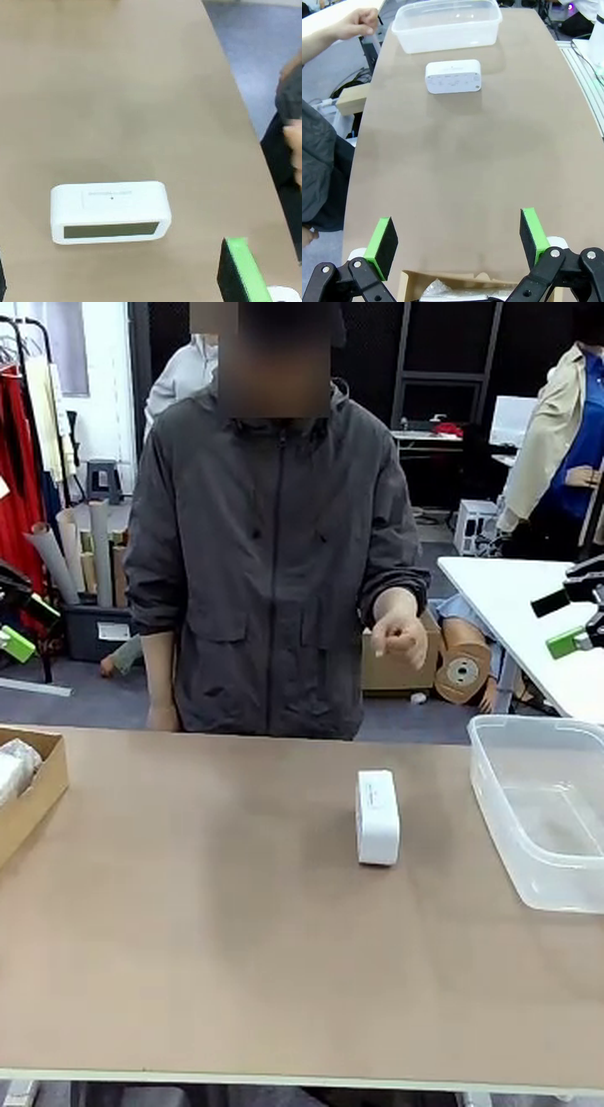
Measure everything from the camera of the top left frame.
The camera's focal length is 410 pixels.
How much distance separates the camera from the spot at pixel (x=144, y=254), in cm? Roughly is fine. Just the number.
50
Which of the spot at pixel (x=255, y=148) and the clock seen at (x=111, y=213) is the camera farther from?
spot at pixel (x=255, y=148)
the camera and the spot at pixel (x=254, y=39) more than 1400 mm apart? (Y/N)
Y
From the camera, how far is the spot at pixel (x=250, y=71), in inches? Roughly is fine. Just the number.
81
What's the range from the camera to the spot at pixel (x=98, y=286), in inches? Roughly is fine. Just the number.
18
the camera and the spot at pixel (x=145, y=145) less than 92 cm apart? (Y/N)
Y
